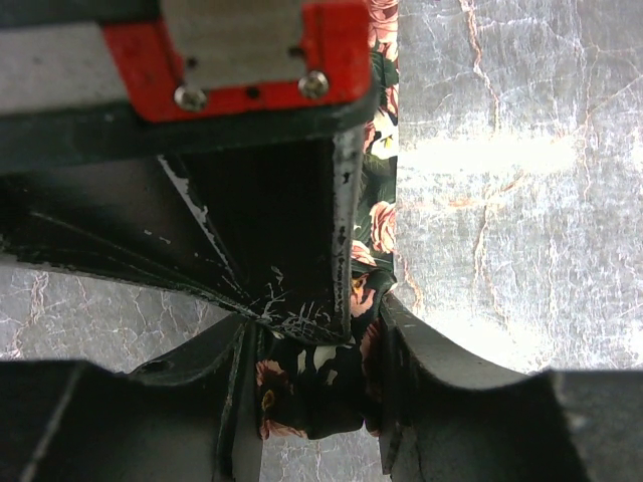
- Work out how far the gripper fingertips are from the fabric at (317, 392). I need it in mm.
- Close to 44 millimetres.
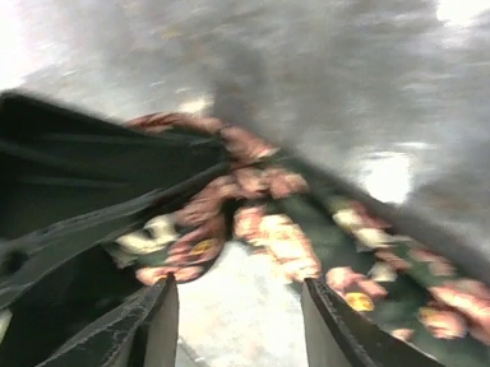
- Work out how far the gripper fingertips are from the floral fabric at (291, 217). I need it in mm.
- Close to 39 millimetres.
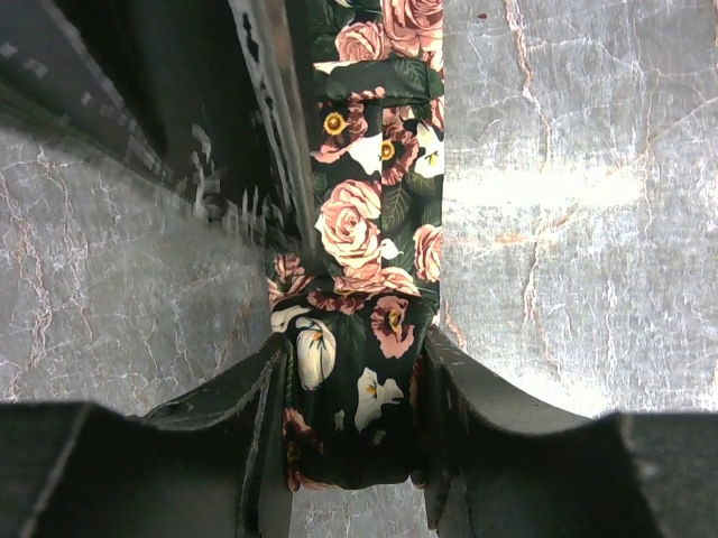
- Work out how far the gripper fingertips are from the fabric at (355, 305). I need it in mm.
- Close to 19 millimetres.
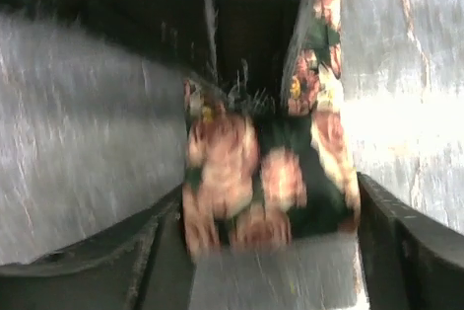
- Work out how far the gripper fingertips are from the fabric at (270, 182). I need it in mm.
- Close to 31 millimetres.
